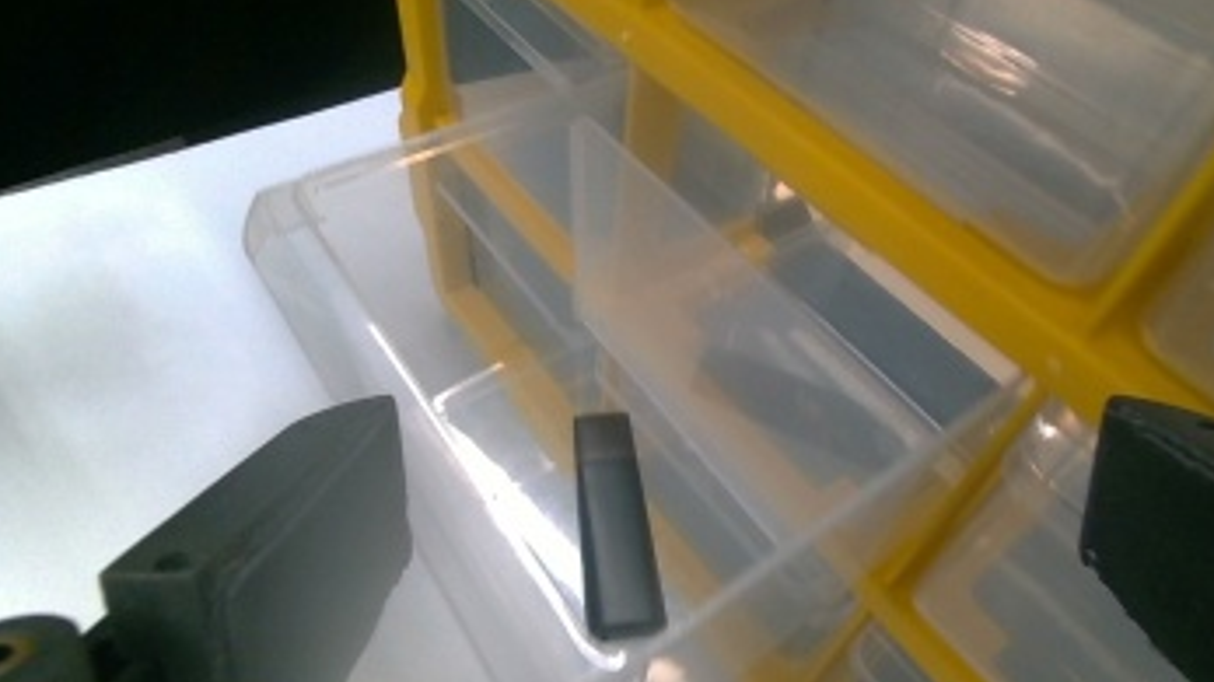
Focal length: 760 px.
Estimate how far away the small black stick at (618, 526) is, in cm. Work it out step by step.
True size ≈ 1.7 cm
Endpoints: (578, 529), (648, 524)
Size in the image = sqrt((648 - 578)^2 + (529 - 524)^2) = 70 px
Depth = focal length * true size / size in the image = 760 * 1.7 / 70 = 18.5 cm
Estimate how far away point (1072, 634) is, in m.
0.16
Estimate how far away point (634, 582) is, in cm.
18.3
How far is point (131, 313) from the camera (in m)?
0.37
